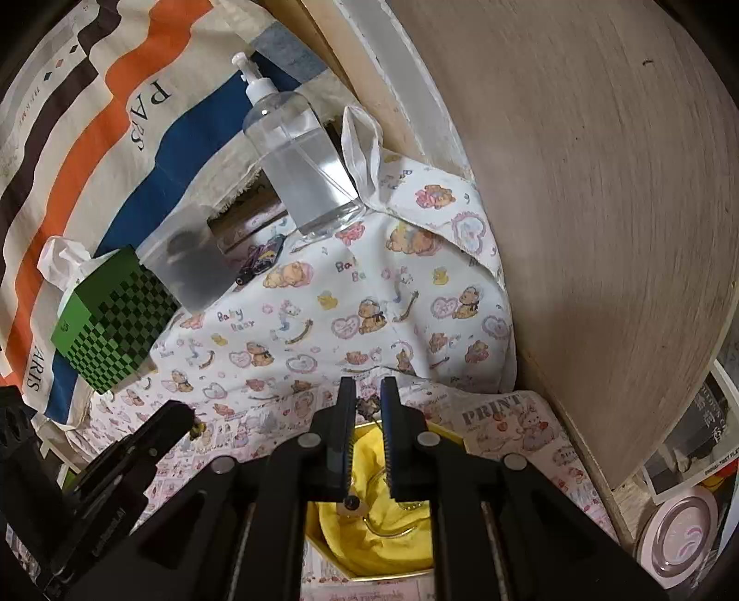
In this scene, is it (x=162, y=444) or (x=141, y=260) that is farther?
(x=141, y=260)

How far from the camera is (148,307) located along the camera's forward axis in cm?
30.6

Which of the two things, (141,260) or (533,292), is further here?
(141,260)

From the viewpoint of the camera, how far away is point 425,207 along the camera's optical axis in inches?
8.31

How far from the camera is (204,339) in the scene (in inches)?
10.65

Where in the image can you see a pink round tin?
[679, 536]

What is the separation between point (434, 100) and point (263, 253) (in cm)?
22.0

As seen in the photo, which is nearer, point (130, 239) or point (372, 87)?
point (372, 87)

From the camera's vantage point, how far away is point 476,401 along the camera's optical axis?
219 millimetres

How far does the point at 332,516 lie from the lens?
0.501 feet

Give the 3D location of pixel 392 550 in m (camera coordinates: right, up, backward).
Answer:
(0.016, -0.148, -0.129)

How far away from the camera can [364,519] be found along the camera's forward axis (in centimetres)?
15.7

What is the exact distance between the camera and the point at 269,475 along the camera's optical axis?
6.2 cm

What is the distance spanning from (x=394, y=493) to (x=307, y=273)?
0.197 meters

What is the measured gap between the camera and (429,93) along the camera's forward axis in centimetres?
17.7

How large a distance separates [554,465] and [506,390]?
0.529ft

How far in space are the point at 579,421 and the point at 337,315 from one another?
227mm

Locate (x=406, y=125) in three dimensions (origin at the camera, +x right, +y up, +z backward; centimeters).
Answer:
(4.5, 21.3, -27.0)
